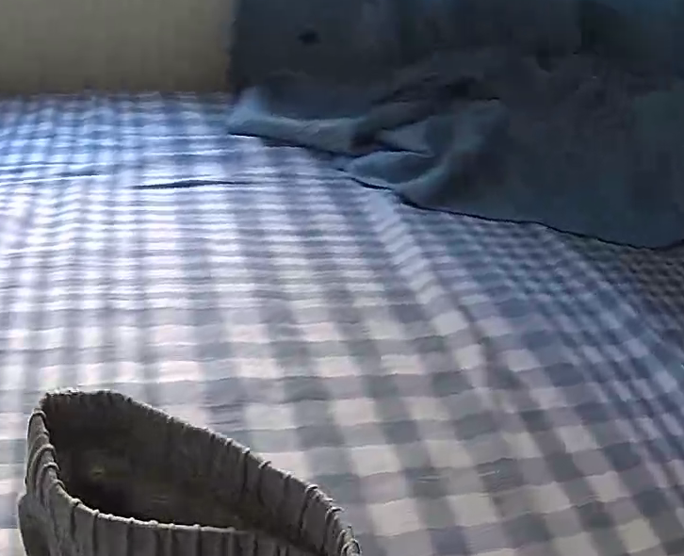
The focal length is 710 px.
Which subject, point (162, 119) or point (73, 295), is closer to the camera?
point (73, 295)

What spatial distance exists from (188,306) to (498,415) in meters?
0.269

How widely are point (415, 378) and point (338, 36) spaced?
77.1 centimetres

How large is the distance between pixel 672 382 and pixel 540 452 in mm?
203

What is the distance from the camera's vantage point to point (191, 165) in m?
0.848

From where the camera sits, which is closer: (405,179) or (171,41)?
(405,179)

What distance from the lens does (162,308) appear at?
22.70 inches

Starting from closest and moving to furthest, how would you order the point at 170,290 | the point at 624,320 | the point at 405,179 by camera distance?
the point at 170,290
the point at 624,320
the point at 405,179

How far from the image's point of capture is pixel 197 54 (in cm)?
107.2

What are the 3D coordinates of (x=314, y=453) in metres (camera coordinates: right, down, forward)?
(-0.019, 0.116, 0.458)

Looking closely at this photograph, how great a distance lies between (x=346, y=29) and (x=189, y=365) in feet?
2.624

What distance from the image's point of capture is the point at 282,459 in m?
0.450

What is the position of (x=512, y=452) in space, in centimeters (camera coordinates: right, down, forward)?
(12.5, 12.5, 49.5)

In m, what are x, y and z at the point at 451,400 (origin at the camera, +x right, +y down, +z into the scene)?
(0.085, 0.093, 0.534)

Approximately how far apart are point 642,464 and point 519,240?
0.360m

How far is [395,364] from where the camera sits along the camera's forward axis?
0.562 metres

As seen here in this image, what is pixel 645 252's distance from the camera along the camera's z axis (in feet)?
2.900

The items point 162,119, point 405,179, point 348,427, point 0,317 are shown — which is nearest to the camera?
point 348,427

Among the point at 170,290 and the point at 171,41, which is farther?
the point at 171,41

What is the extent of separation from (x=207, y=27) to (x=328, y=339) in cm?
68.7

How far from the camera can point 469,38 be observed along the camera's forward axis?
3.874ft

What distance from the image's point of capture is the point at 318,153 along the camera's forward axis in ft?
3.093

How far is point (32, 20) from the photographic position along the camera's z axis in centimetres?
96.5
